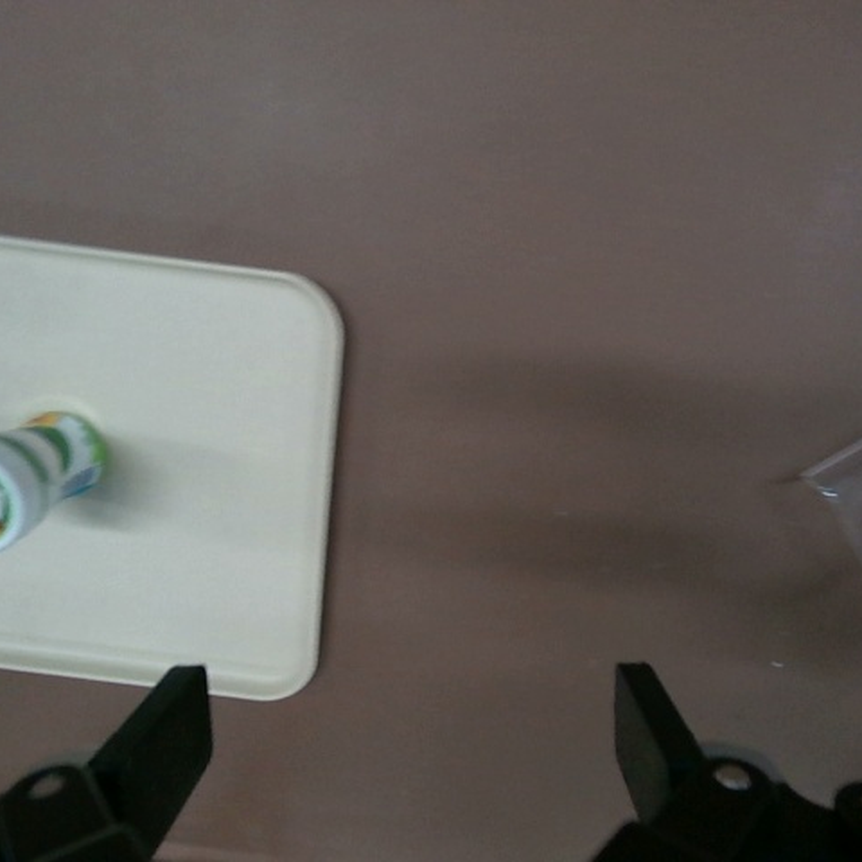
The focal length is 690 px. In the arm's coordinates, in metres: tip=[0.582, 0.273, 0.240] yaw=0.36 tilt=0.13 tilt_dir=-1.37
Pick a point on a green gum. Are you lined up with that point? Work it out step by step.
Green gum: at (6, 483)
Spot straight below the gripper: (452, 414)
Error right in the image ~ -0.209 m
Error up in the image ~ -0.011 m
Image right, in the arm's axes = (cos(yaw), sin(yaw)) = (cos(0.36), sin(0.36)) = (0.936, 0.352)
Image up, in the arm's axes = (-sin(yaw), cos(yaw)) = (-0.352, 0.936)
Move = error right * image right + error up * image up = -0.209 * (0.936, 0.352) + (-0.011) * (-0.352, 0.936) = (-0.192, -0.084) m
Target = tip + move = (0.582, 0.273) + (-0.192, -0.084) = (0.390, 0.189) m
Distance to move = sqrt((-0.192)**2 + (-0.084)**2) = 0.210 m
Lined up (within 0.02 m)? 0.210 >= 0.02, so no
